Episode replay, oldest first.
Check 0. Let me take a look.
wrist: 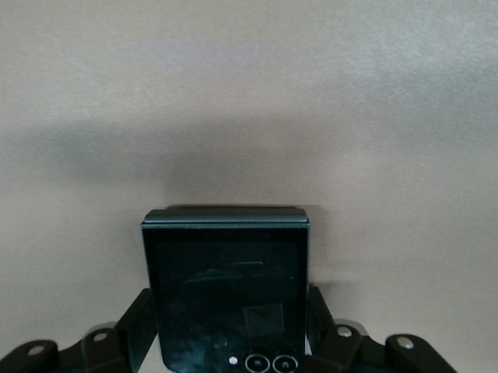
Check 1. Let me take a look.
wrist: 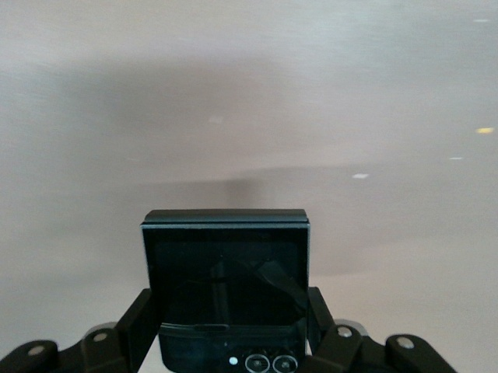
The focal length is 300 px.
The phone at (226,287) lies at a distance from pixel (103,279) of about 13.5 centimetres.
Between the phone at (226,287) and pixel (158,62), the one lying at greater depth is pixel (158,62).
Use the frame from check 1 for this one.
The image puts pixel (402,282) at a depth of 23.0 centimetres.
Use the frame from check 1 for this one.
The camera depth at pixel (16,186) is 19.0 centimetres.
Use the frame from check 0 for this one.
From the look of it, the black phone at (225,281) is 12.7 centimetres from the camera.
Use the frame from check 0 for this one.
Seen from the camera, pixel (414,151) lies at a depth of 12.6 centimetres.
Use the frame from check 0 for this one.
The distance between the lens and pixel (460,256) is 13.6 centimetres.
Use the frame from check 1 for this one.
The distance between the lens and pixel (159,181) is 19.3 centimetres.
